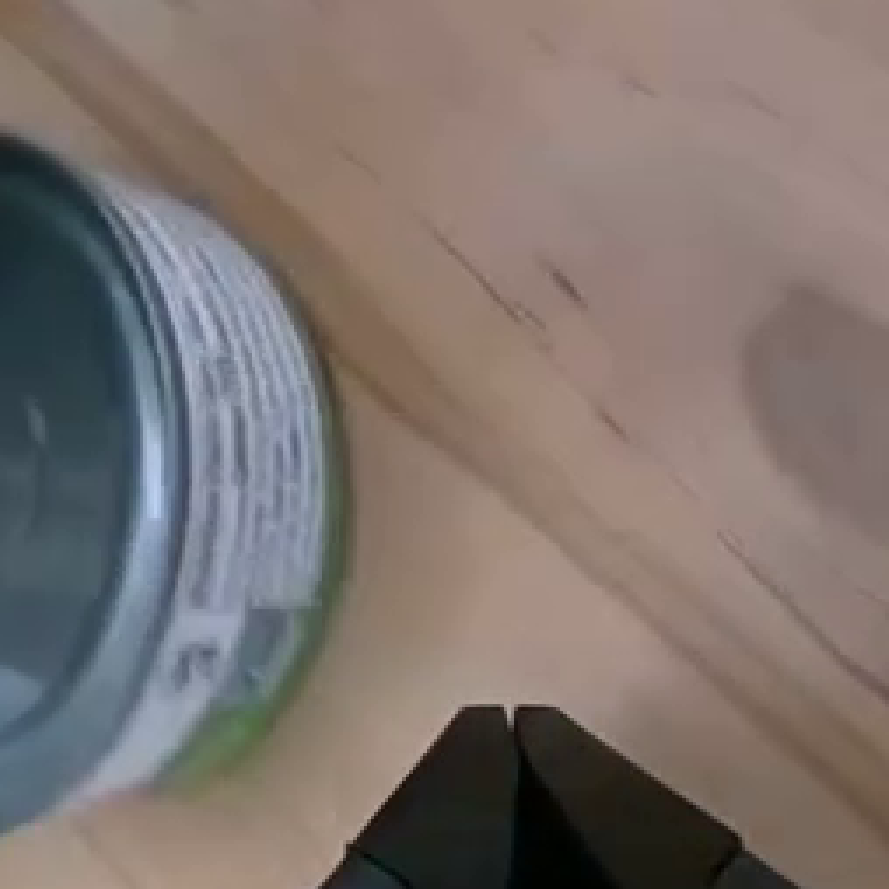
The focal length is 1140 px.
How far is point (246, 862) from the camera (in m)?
0.152
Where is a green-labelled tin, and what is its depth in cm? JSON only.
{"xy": [36, 533], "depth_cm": 12.6}
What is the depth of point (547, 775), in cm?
8.8
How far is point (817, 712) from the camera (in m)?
0.114
